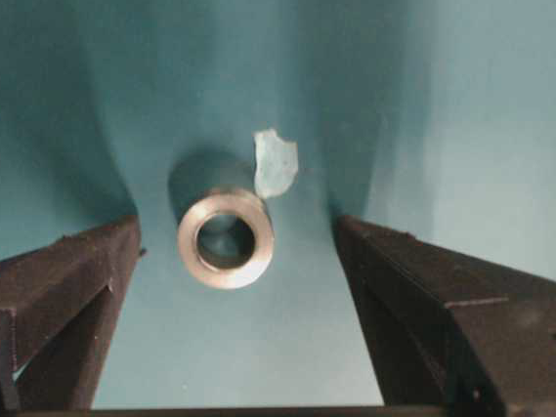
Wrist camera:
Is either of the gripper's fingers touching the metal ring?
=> No, neither is touching it.
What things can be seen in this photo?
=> There is a small metal ring, a pale irregular patch beside it, a blue-green surface and two dark gripper fingers.
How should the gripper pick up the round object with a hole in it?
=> Center the fingers on either side of it, lower them close to the surface and close them gently on its outer edge.
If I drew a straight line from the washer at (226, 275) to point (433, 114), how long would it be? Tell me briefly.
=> I get 6.9 cm.
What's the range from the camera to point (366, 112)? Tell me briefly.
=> Roughly 16.4 cm.
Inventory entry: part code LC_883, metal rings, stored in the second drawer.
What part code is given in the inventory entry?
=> The part code is LC_883.
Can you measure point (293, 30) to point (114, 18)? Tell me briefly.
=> Looks like 4.5 cm.
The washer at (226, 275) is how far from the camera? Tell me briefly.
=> Somewhere near 16.5 cm.
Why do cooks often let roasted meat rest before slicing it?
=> Resting helps the meat keep more of its juices when it is cut.
